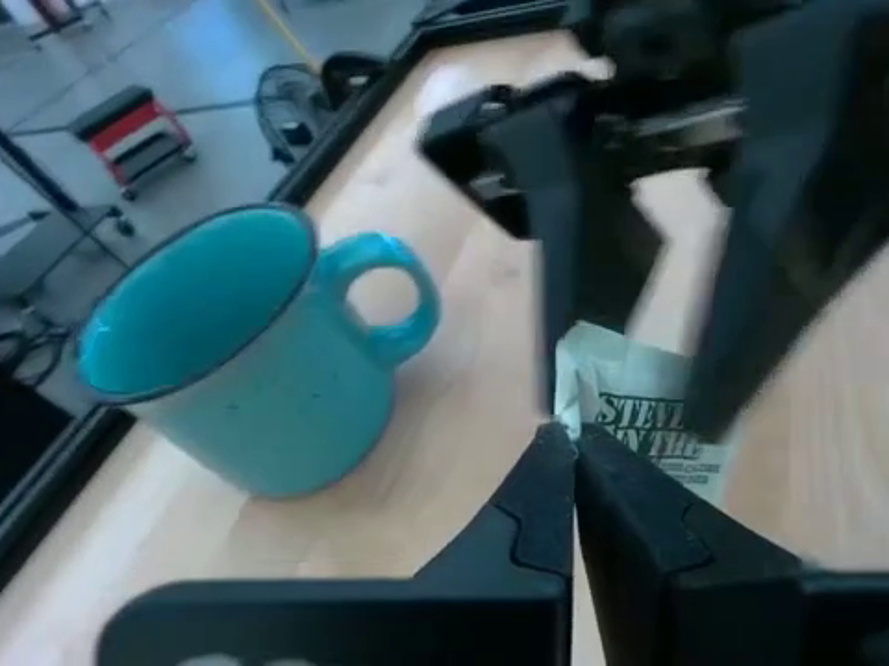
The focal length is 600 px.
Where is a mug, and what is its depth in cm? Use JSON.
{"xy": [249, 287], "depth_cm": 29.3}
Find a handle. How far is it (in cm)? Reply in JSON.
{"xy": [363, 252], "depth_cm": 26.0}
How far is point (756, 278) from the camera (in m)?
0.113
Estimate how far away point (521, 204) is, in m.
0.213
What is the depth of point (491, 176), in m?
0.203
